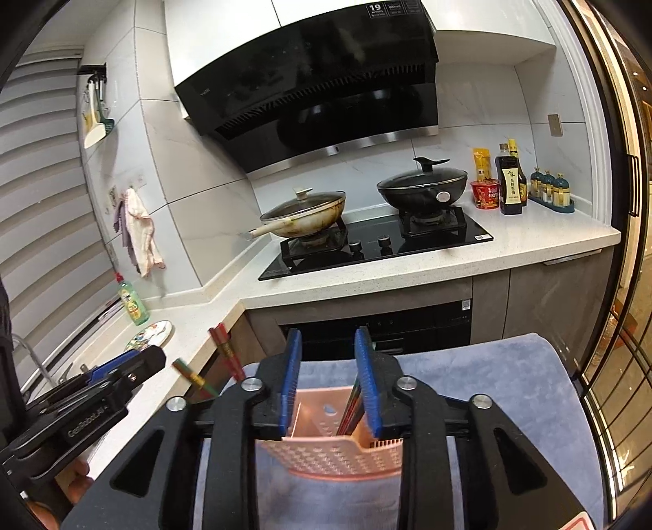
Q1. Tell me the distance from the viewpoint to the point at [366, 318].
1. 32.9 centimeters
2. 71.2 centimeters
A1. 2.

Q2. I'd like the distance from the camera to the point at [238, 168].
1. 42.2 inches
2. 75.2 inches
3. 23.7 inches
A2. 1.

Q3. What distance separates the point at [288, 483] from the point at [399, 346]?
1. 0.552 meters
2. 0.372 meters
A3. 1.

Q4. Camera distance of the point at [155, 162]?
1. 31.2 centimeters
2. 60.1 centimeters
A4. 2.

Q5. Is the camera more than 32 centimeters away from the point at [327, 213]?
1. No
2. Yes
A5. 2.

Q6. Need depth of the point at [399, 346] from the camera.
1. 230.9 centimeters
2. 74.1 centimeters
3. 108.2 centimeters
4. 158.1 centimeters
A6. 2.

